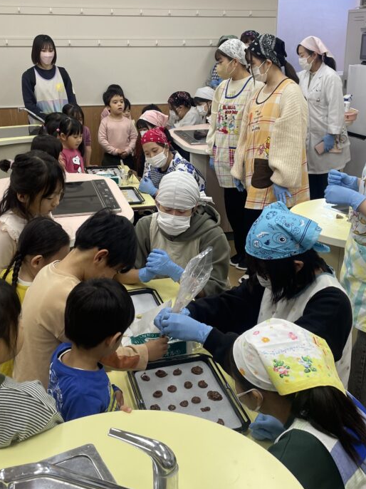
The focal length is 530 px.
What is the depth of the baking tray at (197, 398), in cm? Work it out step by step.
Opposite edges: (129, 384), (245, 411)
Real size ≈ 30.7 cm
Size in the image = √((245 - 129)² + (411 - 384)²) = 119 px
Depth = focal length · real size / size in the image = 530 · 30.7 / 119 = 136.7 cm
